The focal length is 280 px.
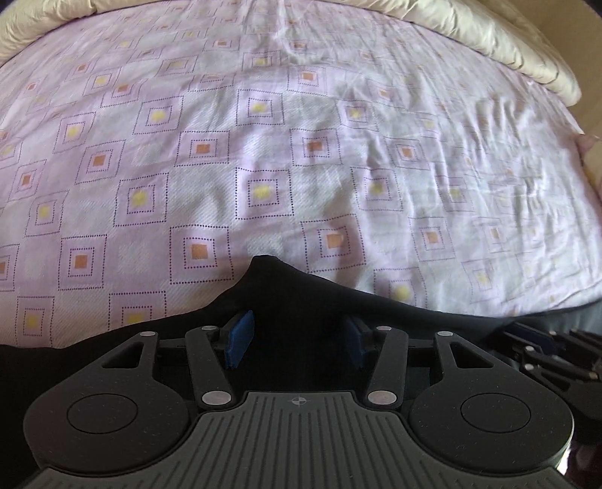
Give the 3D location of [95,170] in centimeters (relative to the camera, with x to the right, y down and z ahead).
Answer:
(-15.5, -5.9, 15.9)

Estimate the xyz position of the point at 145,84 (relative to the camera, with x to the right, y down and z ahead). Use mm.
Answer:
(-146, -154, 194)

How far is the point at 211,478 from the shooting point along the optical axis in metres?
0.035

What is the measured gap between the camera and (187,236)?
160mm

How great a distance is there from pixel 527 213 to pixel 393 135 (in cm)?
19.0

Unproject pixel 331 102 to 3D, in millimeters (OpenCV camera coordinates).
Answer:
(27, -132, 221)

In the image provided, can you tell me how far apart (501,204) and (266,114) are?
249mm

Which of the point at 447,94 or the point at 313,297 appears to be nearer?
the point at 313,297

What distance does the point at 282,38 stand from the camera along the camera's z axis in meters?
0.253

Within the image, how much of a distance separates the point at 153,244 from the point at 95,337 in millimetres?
68

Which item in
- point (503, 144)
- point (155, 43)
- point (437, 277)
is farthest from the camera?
point (503, 144)

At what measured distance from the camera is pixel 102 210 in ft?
0.498

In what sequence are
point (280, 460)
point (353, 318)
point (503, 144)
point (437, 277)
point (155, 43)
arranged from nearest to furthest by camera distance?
point (280, 460) < point (353, 318) < point (437, 277) < point (155, 43) < point (503, 144)

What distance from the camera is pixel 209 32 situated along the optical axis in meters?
0.241

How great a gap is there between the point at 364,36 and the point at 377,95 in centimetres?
15.7

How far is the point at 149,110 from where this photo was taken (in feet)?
0.604

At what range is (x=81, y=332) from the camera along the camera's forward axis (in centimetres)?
12.5

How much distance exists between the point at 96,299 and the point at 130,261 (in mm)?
34

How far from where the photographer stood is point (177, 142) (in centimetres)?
17.9

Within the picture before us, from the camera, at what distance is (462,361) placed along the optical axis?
0.076 metres

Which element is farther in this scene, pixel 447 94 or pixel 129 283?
pixel 447 94

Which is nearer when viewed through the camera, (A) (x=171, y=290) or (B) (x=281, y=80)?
(A) (x=171, y=290)

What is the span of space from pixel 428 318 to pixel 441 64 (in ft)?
1.325
